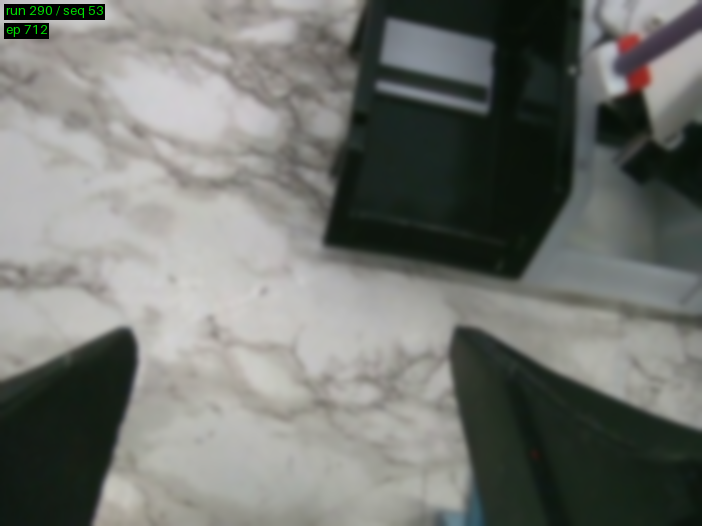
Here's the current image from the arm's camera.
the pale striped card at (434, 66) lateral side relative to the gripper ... right
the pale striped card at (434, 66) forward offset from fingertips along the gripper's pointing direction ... 255 millimetres
